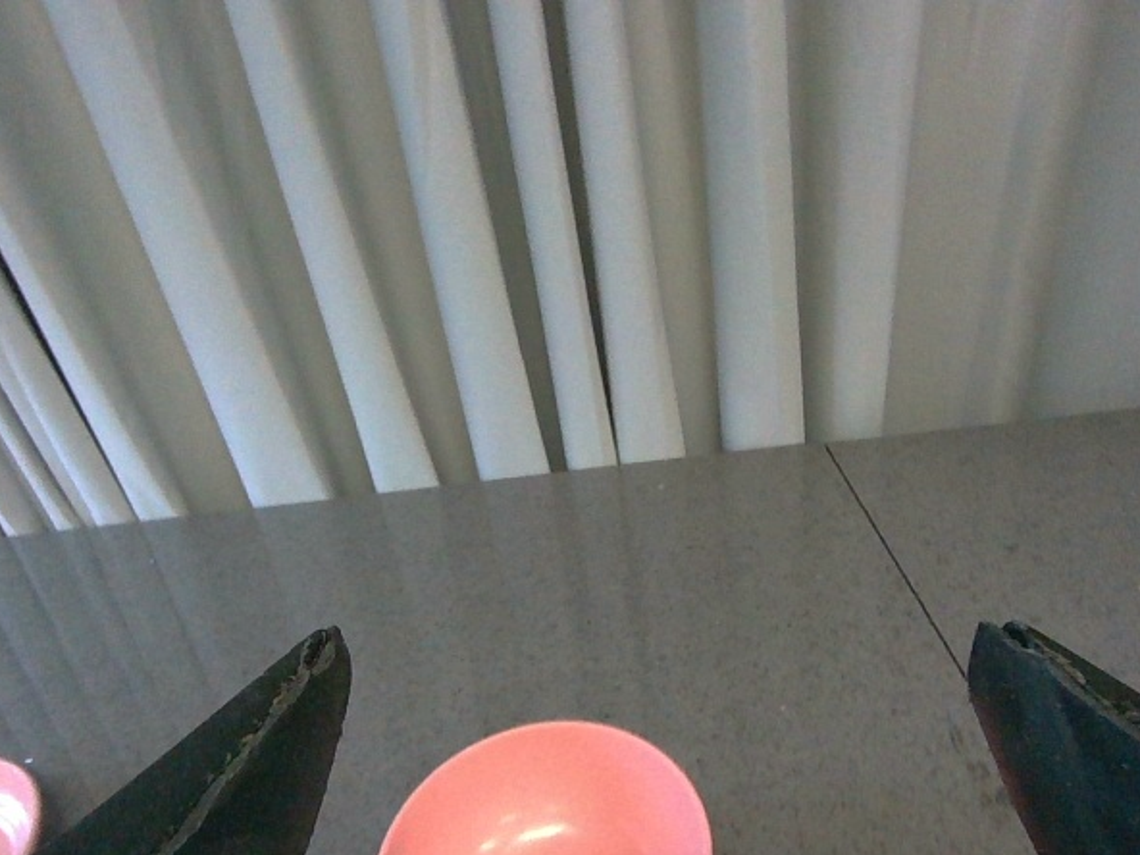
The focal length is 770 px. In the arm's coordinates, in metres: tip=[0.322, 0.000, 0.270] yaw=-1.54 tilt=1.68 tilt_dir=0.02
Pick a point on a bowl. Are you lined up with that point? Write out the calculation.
Bowl: at (557, 823)
Spot straight below the gripper: below the picture
Error right in the picture ≈ -0.053 m
Error up in the picture ≈ 0.183 m
Picture right, in the arm's axes = (cos(yaw), sin(yaw)) = (cos(-1.54), sin(-1.54)) = (0.031, -1.000)
Picture up, in the arm's axes = (-sin(yaw), cos(yaw)) = (1.000, 0.031)
Move = error right * picture right + error up * picture up = -0.053 * (0.031, -1.000) + 0.183 * (1.000, 0.031) = (0.181, 0.059) m
Goal = tip + move = (0.322, 0.000) + (0.181, 0.059) = (0.503, 0.059) m
Distance to move = sqrt(0.181^2 + 0.059^2) = 0.190 m
Lined up (within 0.02 m)? 0.190 >= 0.02, so no
